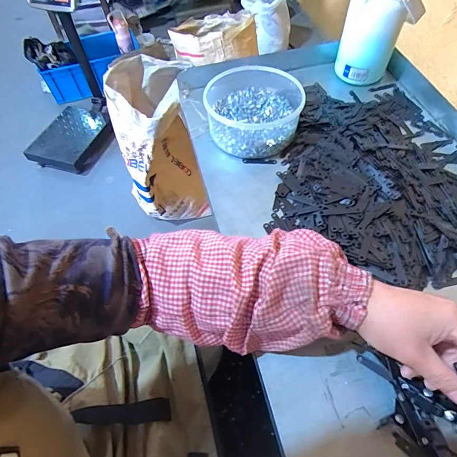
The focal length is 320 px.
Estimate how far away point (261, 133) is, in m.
0.47
